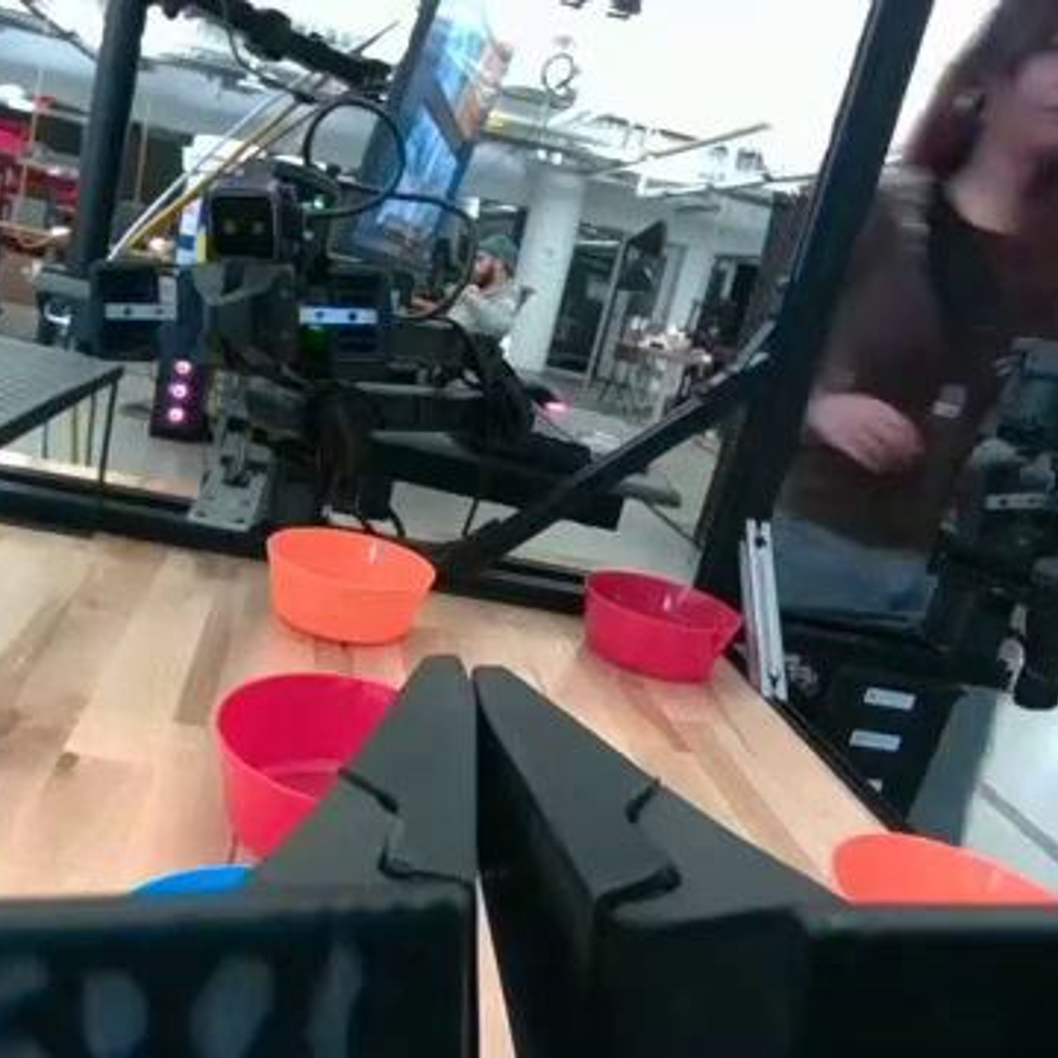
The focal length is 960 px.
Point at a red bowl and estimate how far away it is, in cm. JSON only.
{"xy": [662, 630], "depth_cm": 65.6}
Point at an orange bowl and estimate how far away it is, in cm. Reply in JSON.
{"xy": [348, 583], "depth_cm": 59.4}
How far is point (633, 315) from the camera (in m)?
3.942
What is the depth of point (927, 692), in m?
0.755
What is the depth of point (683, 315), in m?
3.896
